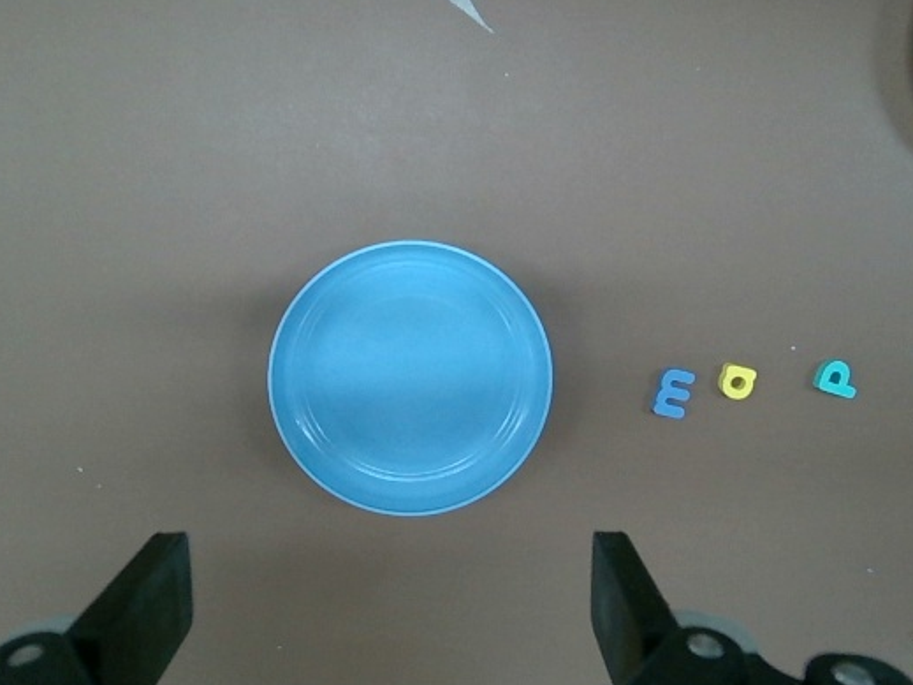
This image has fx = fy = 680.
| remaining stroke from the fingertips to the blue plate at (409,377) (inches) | 13 |
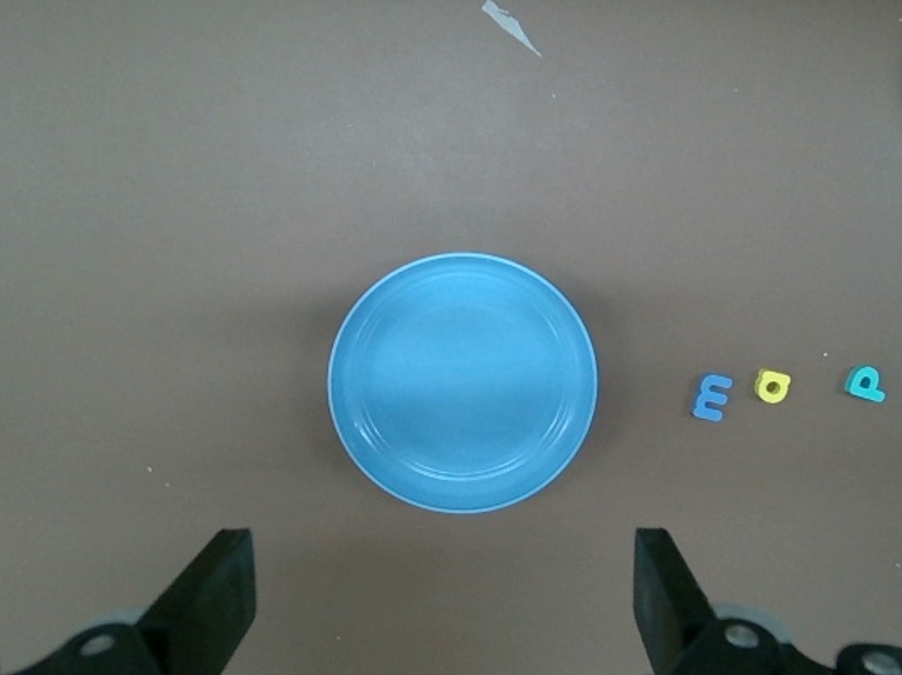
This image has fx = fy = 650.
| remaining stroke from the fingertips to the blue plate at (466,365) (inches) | 13 |
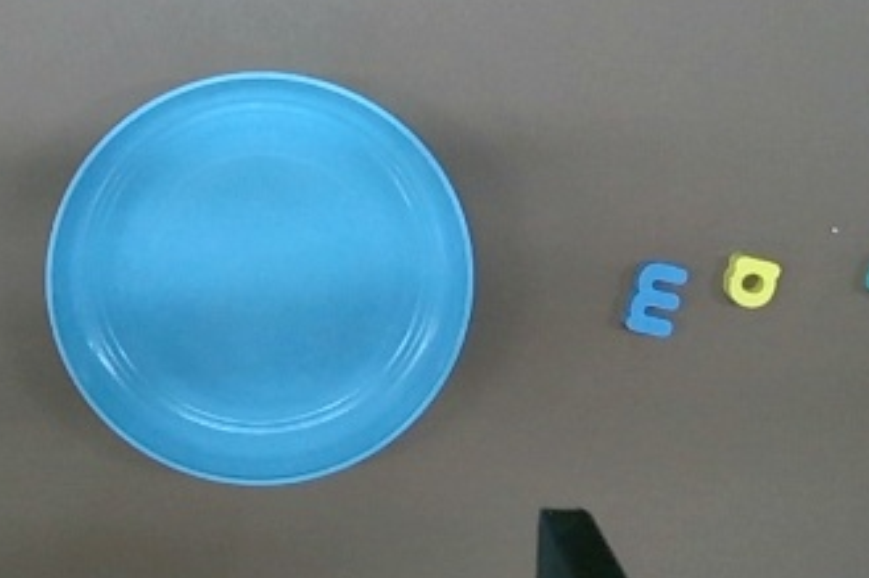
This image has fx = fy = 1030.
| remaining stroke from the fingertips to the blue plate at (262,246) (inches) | 13 |
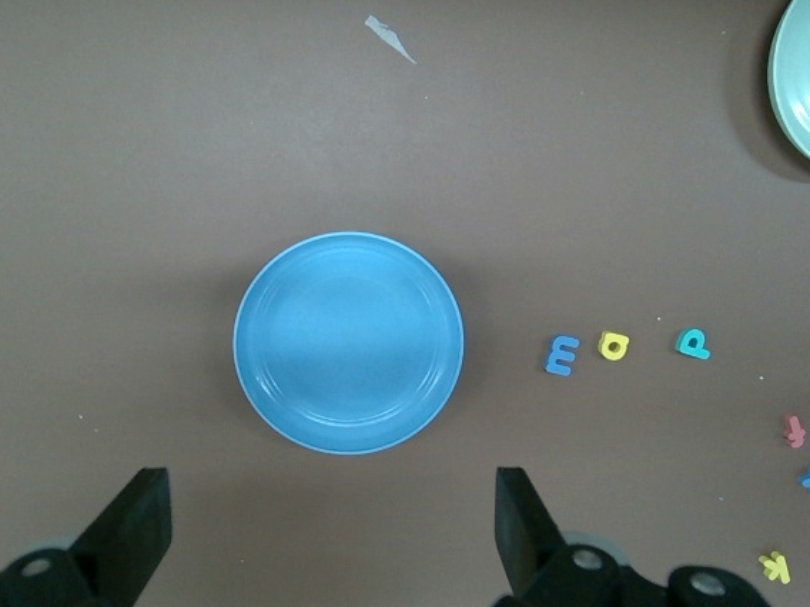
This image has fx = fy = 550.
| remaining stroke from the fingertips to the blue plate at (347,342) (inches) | 13 |
